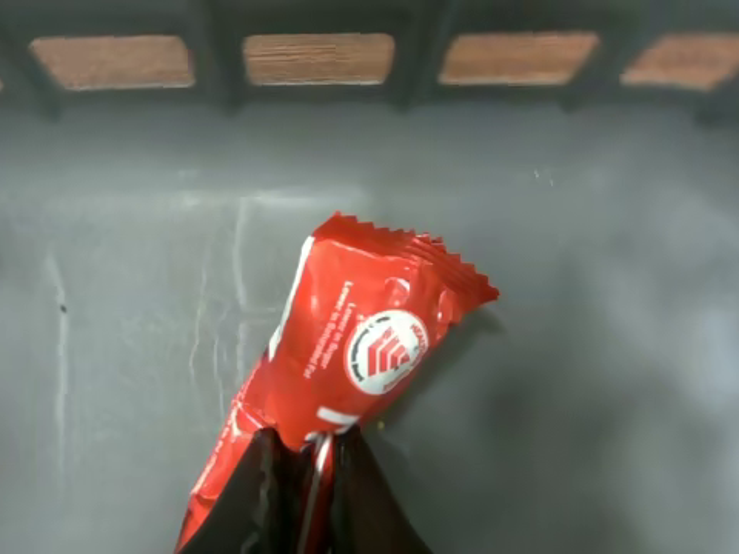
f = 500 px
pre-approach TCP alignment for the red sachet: Right 12 millimeters, up 36 millimeters
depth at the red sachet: 79 millimeters
